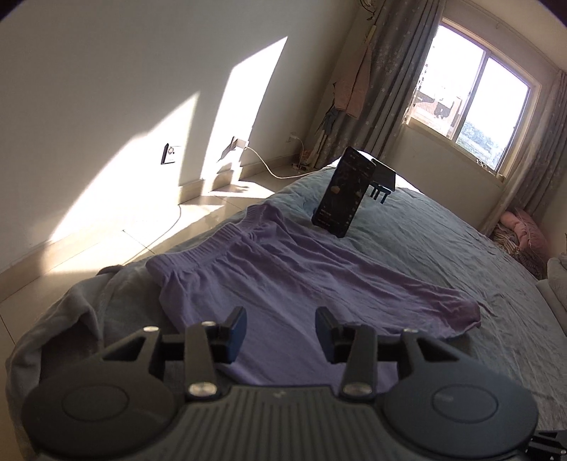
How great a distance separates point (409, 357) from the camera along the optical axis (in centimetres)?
7.2

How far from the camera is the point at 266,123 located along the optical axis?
5.337 ft

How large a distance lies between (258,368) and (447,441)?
154 millimetres

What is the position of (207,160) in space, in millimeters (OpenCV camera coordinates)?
(-363, -452, 1253)

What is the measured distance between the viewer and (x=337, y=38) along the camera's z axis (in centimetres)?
177.6

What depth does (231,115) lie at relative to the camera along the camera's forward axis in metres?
1.208

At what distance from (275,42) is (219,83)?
0.488m

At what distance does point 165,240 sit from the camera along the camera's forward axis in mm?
982

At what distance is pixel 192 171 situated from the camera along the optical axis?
1.189 m

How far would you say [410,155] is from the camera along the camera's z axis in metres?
2.264

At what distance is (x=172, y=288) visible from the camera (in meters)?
0.189

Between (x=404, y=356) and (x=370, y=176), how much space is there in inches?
18.42

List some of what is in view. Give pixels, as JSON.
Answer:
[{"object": "cable", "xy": [278, 177]}, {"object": "window", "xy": [478, 103]}, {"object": "ribbed band", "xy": [206, 248]}]

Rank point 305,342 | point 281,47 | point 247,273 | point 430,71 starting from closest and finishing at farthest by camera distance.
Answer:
1. point 305,342
2. point 247,273
3. point 281,47
4. point 430,71

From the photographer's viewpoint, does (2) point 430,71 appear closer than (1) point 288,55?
No

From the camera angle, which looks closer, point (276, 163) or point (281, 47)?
point (281, 47)

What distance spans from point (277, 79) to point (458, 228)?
4.419 ft

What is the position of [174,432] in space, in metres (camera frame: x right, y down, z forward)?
(-0.023, 0.040, 0.045)
